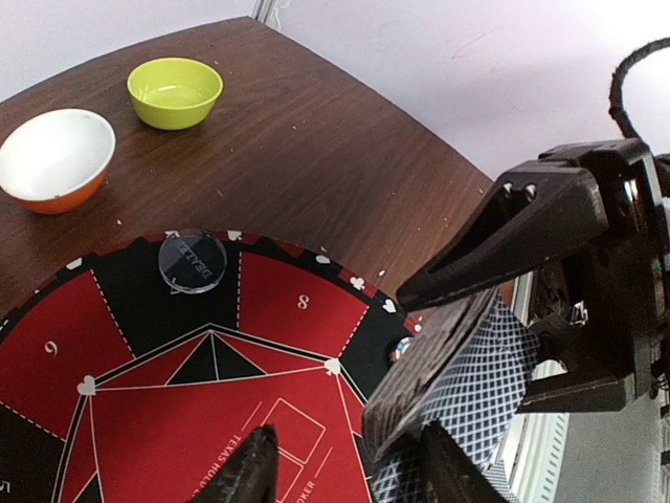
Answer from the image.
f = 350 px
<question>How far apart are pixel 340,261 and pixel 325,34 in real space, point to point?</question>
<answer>around 55.2 cm</answer>
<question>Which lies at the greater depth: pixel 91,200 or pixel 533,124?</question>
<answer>pixel 533,124</answer>
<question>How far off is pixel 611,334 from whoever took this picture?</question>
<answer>around 11.3 cm</answer>
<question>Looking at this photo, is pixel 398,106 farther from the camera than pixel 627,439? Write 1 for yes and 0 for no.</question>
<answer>1</answer>
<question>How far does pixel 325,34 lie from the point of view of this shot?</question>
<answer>around 63.7 cm</answer>
